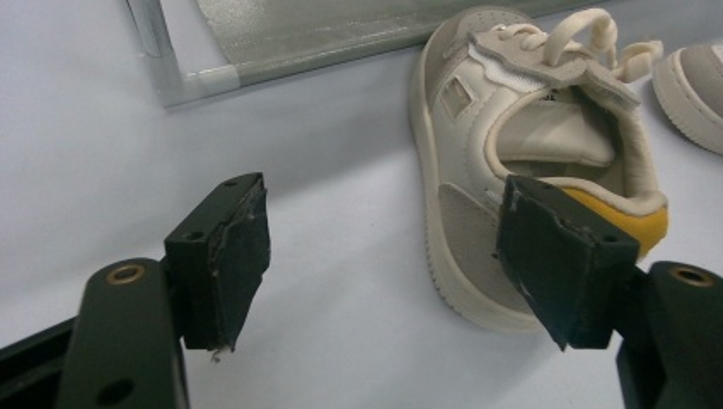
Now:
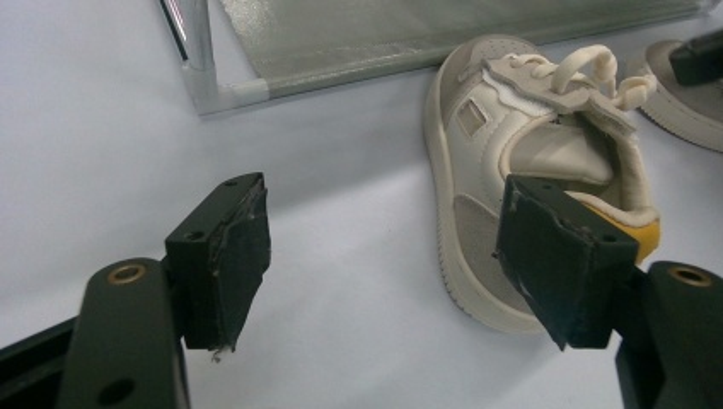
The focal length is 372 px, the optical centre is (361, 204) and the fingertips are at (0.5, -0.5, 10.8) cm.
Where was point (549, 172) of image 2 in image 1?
[544, 156]
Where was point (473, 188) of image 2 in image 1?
[457, 176]
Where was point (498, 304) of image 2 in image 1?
[488, 302]
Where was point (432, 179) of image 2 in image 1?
[418, 167]
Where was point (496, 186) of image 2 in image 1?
[481, 173]
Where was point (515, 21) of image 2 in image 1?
out of view
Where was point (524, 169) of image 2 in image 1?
[515, 153]
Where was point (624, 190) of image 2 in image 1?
[627, 172]
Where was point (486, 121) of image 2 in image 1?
[472, 101]
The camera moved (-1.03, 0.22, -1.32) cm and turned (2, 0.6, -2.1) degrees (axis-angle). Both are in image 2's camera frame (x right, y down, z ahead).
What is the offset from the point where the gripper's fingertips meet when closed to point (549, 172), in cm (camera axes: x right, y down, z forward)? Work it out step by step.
Same point in image 1: (544, 156)
Lens distortion: small
With the camera's turn undone = (544, 156) rotated by (-2, -0.6, 2.1) degrees = (540, 176)
Shift in x = 540 - 549 = -9 px, too small to triangulate
Depth ≈ 15.0 cm
Right of the camera = (x - centre x) · depth / focal length = (549 - 361) · 15.0 / 372 = 7.6 cm
Down from the camera = (y - centre y) · depth / focal length = (172 - 204) · 15.0 / 372 = -1.3 cm
Offset = (right, down, depth) - fingertips = (7.6, -1.3, 15.0) - (0.5, -0.5, 10.8) = (7.1, -0.8, 4.2) cm
If I closed now, would that point be between the fingertips? no
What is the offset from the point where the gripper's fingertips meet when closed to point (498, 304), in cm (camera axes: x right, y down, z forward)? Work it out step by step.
Same point in image 1: (488, 302)
Lens distortion: small
With the camera's turn undone = (488, 302) rotated by (-2, -0.6, 2.1) degrees = (481, 320)
Shift in x = 481 - 498 = -17 px
Pixels from centre = 481 - 361 = 120 px
Depth = (focal length · move right - pixels from centre · move ahead) / shift = (372 · (-1.03) - 120 · (-1.32)) / (-17) = (-383.16 - (-158.4)) / (-17) = -224.76 / (-17) = 13.2 cm
Right of the camera = (x - centre x) · depth / focal length = (498 - 361) · 13.2 / 372 = 4.9 cm
Down from the camera = (y - centre y) · depth / focal length = (304 - 204) · 13.2 / 372 = 3.5 cm
Offset = (right, down, depth) - fingertips = (4.9, 3.5, 13.2) - (0.5, -0.5, 10.8) = (4.4, 4.0, 2.4) cm
If I closed now, would that point be between the fingertips? no
